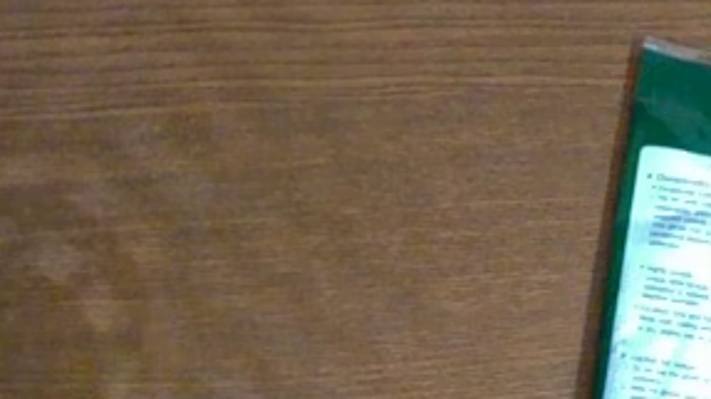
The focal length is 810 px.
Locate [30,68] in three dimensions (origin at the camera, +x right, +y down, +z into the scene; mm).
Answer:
(-123, -52, 344)

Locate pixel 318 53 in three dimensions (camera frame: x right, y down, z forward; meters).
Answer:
(-0.014, -0.059, 0.330)

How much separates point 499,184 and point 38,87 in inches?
7.20

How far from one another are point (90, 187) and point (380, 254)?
0.114m

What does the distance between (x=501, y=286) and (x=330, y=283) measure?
6.6 centimetres

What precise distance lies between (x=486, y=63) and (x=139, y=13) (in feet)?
0.455

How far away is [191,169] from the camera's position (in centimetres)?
33.2

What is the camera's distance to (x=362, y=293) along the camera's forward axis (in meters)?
0.318

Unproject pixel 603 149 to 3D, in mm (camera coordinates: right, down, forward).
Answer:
(99, -20, 311)

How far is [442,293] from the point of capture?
1.031 feet

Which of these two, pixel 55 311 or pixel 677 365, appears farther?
pixel 55 311

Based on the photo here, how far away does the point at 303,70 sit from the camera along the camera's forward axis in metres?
0.330

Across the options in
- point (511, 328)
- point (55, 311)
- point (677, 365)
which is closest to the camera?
point (677, 365)

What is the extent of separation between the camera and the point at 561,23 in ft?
1.044

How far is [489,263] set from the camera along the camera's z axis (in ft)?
1.026

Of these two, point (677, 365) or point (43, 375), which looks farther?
point (43, 375)

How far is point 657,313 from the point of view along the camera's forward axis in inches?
11.47

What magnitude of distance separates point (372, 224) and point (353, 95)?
52mm

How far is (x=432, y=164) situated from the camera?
320 mm

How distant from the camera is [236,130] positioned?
13.02 inches

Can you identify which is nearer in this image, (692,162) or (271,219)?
(692,162)

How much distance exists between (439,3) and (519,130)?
0.201 ft

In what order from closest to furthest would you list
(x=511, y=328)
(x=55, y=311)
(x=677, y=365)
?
(x=677, y=365)
(x=511, y=328)
(x=55, y=311)
